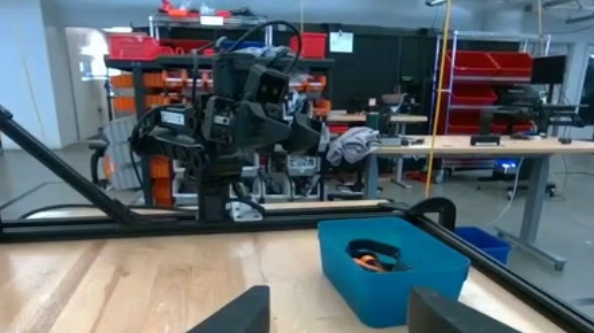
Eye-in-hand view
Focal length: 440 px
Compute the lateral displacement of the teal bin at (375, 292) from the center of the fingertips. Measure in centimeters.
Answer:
right 7.0 centimetres
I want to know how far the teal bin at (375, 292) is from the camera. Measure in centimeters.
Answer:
roughly 44.2 centimetres
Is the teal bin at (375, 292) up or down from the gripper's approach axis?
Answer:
down
